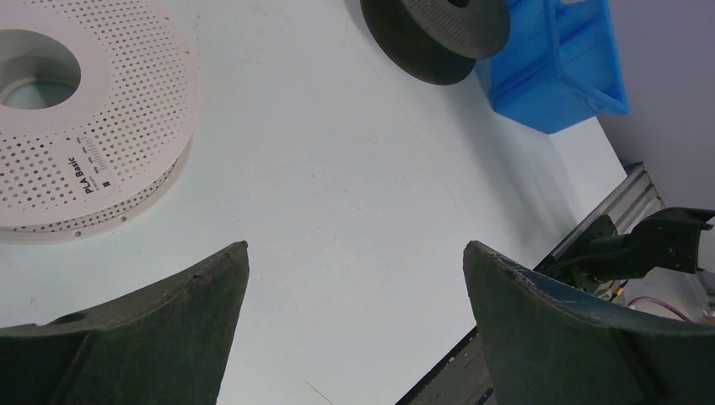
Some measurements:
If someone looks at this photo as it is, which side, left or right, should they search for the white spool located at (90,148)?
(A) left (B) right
A
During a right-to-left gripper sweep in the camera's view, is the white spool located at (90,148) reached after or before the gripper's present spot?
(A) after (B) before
A
